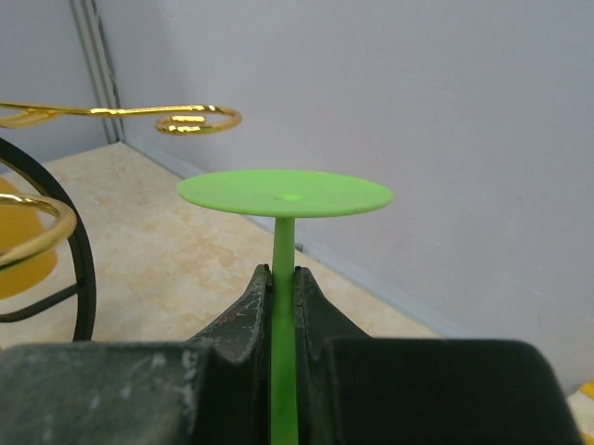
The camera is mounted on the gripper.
camera-to-surface at (103, 17) distance = 69 centimeters
distance camera to the surface at (154, 34) = 60 centimeters
estimated depth of the surface at (414, 224) = 40 centimeters
which farther the surface at (195, 260) or the surface at (412, 150) = the surface at (195, 260)
spatial distance the surface at (137, 209) to the surface at (412, 150) = 42 centimeters
camera-nearest of the surface at (64, 302) and the surface at (137, 209) = the surface at (64, 302)
